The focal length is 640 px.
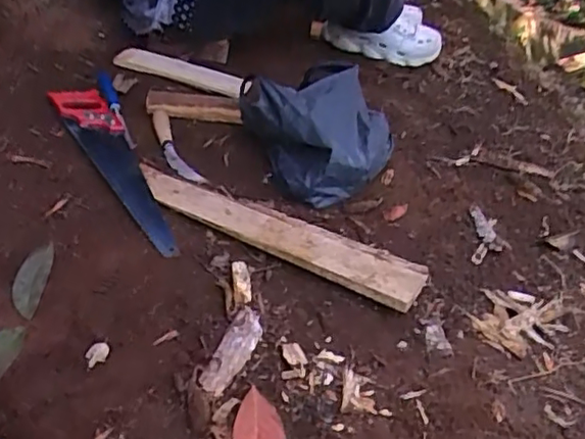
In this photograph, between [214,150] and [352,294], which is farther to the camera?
[214,150]

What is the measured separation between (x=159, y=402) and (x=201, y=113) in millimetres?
649

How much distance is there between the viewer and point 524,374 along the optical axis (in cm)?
79.5

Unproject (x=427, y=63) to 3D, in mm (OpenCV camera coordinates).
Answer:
(310, -358, 1479)

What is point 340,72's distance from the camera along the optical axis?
1.11 metres

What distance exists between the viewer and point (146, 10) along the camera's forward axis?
1.38 metres

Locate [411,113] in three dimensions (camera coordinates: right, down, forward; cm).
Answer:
(24.4, -21.6, 131.3)

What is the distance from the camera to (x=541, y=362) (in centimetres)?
81.9

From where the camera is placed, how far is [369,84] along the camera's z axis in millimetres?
1351

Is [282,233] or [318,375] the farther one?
[282,233]

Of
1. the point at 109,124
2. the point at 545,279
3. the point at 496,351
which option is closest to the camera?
the point at 496,351

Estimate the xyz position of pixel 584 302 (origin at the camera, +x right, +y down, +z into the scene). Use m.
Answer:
(0.411, 0.117, 0.907)

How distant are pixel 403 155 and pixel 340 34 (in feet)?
1.45

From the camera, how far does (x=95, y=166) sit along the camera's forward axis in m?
1.09

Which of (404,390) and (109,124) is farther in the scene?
(109,124)

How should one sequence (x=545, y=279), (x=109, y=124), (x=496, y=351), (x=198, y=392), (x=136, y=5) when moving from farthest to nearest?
(x=136, y=5), (x=109, y=124), (x=545, y=279), (x=496, y=351), (x=198, y=392)

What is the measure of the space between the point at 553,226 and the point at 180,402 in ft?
2.27

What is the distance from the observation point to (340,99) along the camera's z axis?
1.08 m

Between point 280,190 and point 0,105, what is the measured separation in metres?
0.52

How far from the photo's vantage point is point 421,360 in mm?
793

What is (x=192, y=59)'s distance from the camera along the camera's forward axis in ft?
4.56

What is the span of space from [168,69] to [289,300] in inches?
27.90

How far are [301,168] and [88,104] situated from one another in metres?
0.42
